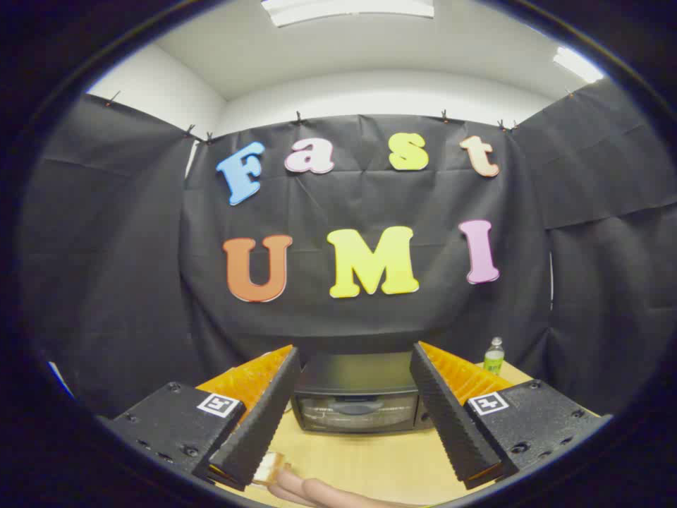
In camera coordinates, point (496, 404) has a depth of 49 millimeters.
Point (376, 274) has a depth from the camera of 838 millimeters.
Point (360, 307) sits 812 millimeters from the camera.
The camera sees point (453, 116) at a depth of 983 millimeters.
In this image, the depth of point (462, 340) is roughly 754 millimeters.
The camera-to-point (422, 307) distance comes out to 783 millimeters.
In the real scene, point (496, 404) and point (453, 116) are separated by 1518 millimeters, point to point.
